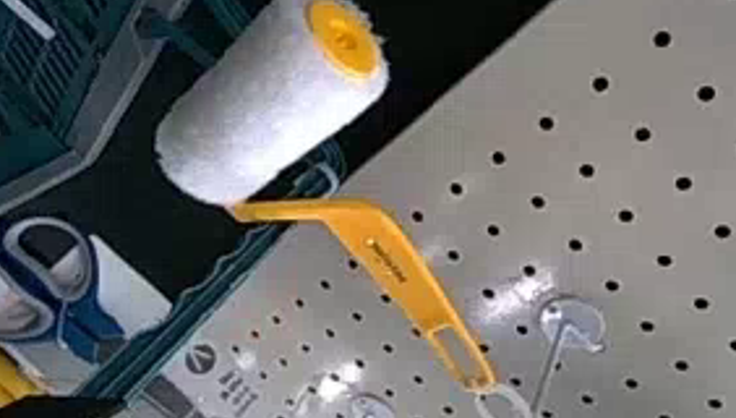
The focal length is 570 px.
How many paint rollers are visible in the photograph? One paint roller.
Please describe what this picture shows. A small paint roller with a white cover hangs in front of a grey pegboard, with a dark green basket and a pair of scissors to the left.
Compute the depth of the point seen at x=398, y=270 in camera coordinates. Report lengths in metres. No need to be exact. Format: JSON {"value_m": 0.21}
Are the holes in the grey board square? No, the holes are round.
